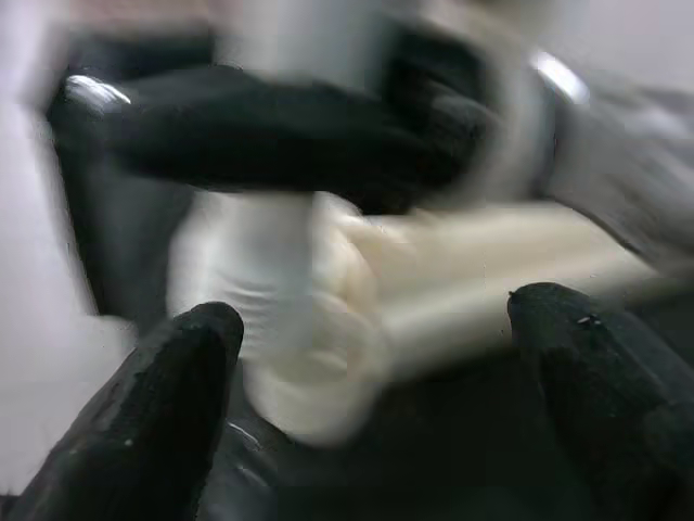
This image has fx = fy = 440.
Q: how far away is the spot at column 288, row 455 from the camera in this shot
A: Around 0.193 m.
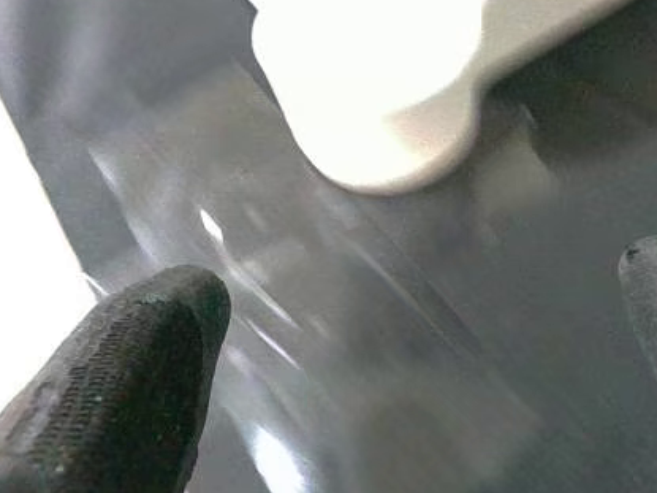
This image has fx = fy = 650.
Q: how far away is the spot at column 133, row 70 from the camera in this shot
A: Around 0.230 m.
